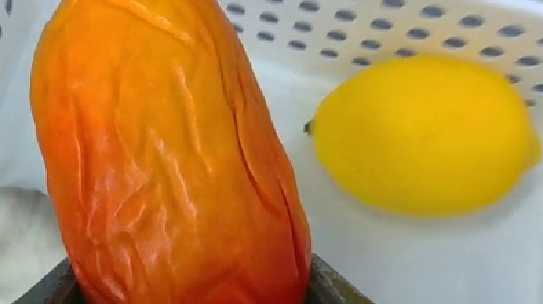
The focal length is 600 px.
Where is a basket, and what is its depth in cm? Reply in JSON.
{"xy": [503, 278], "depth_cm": 26.6}
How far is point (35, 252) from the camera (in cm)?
25.6
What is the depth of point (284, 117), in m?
0.283
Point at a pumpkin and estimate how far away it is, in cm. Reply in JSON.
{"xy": [170, 175], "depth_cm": 11.3}
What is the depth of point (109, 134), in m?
0.116
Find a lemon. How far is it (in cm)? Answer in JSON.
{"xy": [422, 132], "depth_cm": 22.3}
